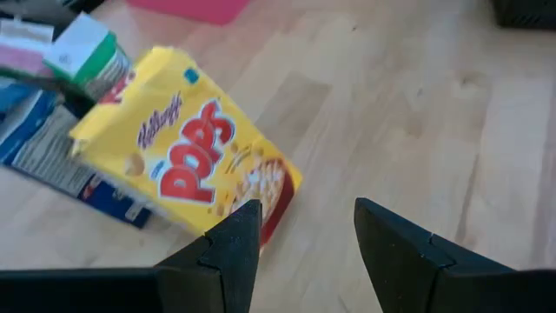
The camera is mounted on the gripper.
Determine whether the cereal box seen at (x=187, y=148) must be displaced right or left in the image frame to align with the gripper. Right.
Would the gripper be moving toward the blue box seen at (x=52, y=156) if it shifted to the right? Nope.
Will moving the gripper forward by 3 centimeters undershoot the cereal box seen at (x=187, y=148) at the fingertips? Yep.
